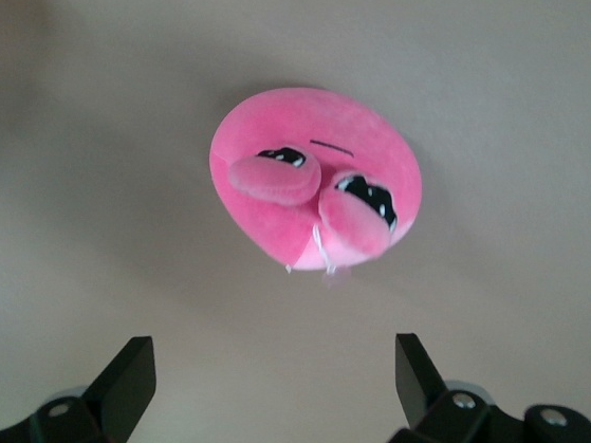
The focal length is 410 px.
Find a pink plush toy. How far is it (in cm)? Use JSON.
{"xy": [317, 178], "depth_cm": 26.2}
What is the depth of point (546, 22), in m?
0.367
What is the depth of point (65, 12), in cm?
42.3
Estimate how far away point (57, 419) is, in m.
0.099
